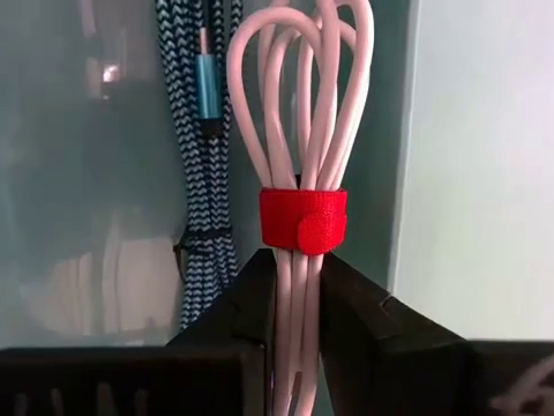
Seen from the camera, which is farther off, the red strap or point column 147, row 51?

point column 147, row 51

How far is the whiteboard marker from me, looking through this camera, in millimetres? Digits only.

Whiteboard marker not visible

